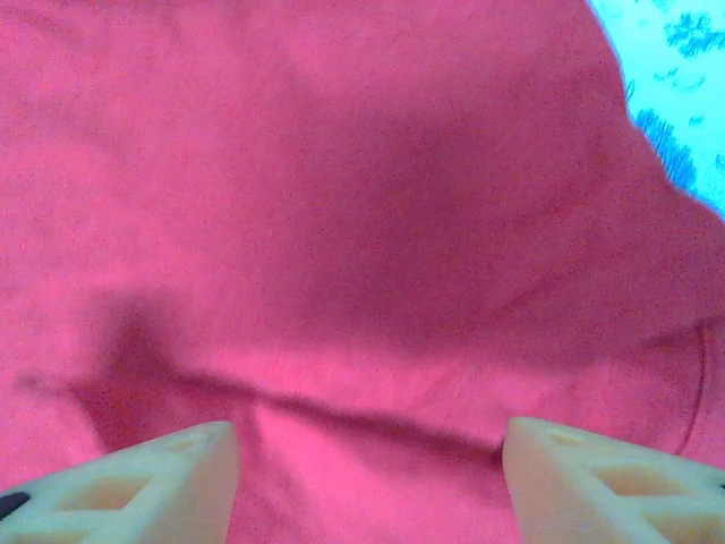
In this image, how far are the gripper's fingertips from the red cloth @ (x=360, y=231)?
8.2cm
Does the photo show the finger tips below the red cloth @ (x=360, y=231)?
yes
